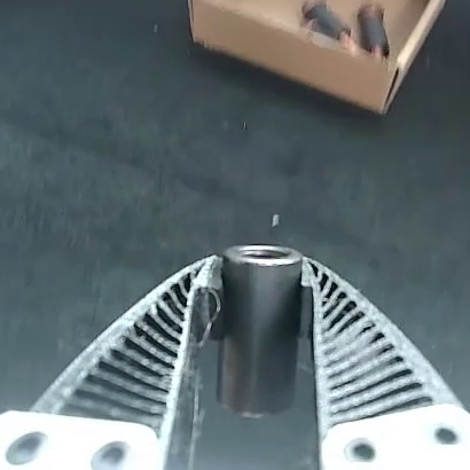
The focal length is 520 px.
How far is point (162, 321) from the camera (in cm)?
10.4
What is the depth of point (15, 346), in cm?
23.3
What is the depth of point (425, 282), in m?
0.275
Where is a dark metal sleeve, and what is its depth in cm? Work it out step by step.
Position in the image: (261, 275)
Edges: (222, 329), (298, 332)
Apparent size = sqrt((298 - 222)^2 + (332 - 329)^2) = 76 px
Real size: about 1.8 cm
Depth = focal length * real size / apparent size = 520 * 1.8 / 76 = 12.3 cm
